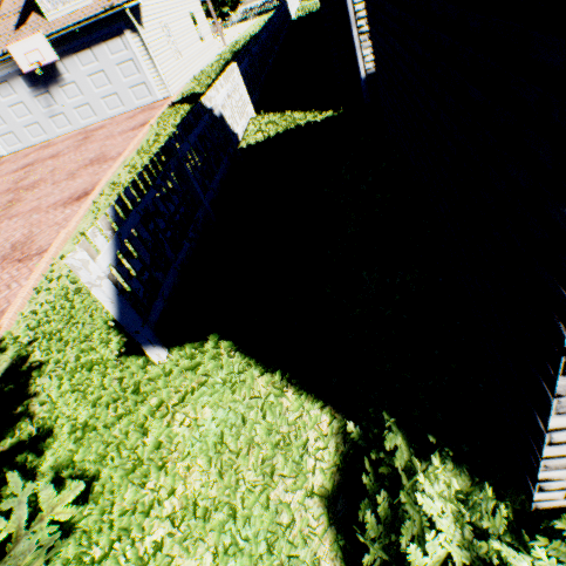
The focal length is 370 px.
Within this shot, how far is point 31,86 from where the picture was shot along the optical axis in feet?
58.0

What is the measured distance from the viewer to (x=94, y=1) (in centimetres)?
1560

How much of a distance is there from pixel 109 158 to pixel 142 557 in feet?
39.8

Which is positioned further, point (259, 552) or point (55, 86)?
point (55, 86)

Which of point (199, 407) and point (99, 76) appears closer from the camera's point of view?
point (199, 407)

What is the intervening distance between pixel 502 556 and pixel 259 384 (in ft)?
7.23

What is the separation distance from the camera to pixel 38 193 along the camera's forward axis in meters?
12.2

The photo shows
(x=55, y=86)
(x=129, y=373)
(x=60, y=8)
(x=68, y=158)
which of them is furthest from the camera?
(x=55, y=86)

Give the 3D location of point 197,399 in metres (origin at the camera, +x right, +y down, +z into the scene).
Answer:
(-0.77, 1.07, 3.48)

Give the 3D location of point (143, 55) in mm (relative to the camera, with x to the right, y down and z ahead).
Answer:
(-5791, -9549, 16421)

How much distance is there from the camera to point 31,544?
2.82 meters

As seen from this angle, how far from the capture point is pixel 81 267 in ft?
10.8

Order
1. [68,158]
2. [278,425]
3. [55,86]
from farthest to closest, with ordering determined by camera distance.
[55,86] → [68,158] → [278,425]

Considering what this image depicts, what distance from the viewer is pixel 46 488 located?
292 cm

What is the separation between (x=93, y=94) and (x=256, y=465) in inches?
770

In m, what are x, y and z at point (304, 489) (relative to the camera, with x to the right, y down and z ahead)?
(0.16, 1.49, 2.68)

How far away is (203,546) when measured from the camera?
2.86 metres

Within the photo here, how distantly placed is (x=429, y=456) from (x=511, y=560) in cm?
63

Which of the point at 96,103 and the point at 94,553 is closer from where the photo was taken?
the point at 94,553

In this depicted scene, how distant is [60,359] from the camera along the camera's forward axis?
5897 mm

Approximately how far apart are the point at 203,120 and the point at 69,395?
477cm

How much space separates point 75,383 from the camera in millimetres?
4843

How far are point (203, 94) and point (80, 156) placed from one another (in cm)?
508
